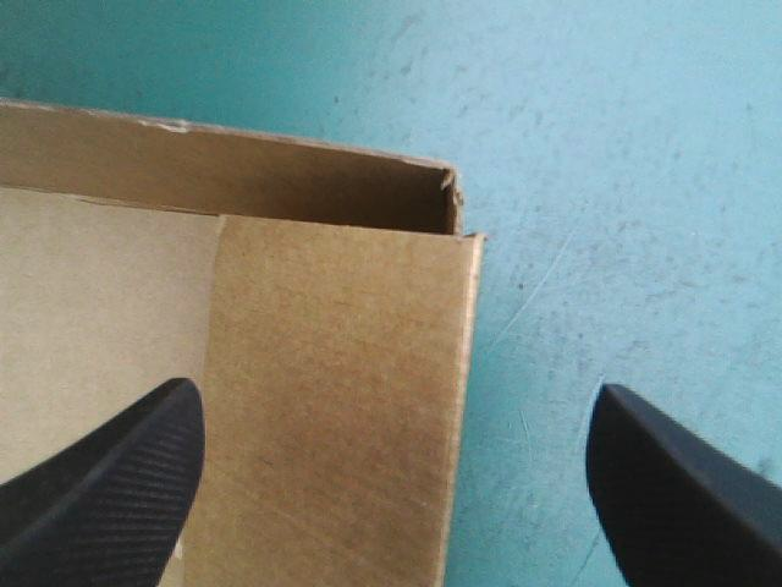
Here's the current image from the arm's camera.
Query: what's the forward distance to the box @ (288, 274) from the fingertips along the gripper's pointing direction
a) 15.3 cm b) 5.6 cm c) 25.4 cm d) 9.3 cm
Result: b
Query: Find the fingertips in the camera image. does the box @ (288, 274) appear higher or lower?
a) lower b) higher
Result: b
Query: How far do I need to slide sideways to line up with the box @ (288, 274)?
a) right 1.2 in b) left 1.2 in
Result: b
